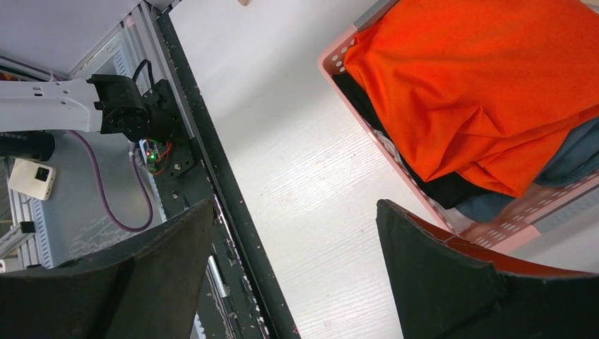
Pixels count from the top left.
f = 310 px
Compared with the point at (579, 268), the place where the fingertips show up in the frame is higher.
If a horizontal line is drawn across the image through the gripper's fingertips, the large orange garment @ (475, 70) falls above it.
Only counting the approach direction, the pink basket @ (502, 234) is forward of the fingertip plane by 6 cm.
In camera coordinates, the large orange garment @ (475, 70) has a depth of 29 cm.
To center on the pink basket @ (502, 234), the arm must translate right.
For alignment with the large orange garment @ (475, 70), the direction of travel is right.
